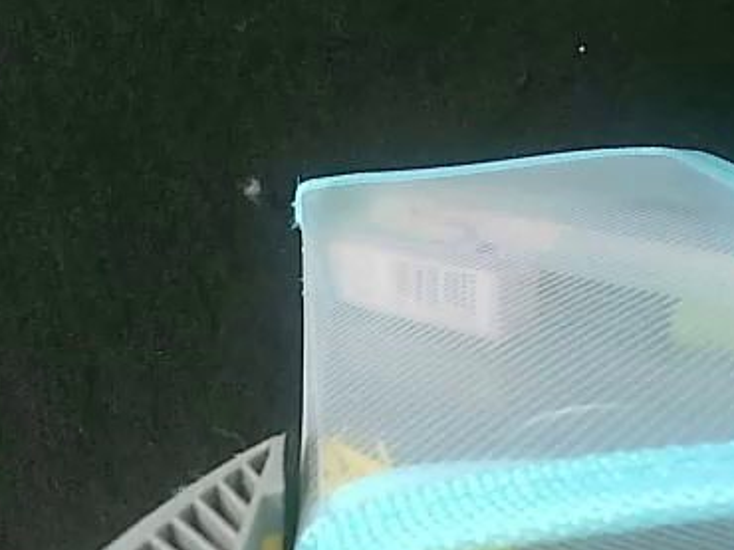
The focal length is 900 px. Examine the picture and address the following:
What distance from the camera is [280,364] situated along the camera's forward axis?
0.236 m

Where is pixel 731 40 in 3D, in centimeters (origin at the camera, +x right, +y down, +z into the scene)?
(8.9, -5.7, 22.5)

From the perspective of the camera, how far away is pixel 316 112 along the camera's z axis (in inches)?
8.79

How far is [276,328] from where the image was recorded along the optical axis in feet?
0.767

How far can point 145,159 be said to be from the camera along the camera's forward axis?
0.731ft

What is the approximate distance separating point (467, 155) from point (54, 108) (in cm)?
9.9

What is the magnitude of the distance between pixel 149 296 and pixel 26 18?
7.0 cm

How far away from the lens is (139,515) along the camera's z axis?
0.803 feet

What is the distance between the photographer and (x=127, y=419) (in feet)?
0.779

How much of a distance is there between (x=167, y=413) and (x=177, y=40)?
0.094m

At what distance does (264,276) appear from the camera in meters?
0.230

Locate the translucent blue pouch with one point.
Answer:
[631,372]

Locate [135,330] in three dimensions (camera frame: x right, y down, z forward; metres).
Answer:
(-0.059, 0.014, 0.232)

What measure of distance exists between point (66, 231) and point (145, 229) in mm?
19

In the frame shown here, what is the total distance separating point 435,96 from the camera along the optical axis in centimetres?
22.4
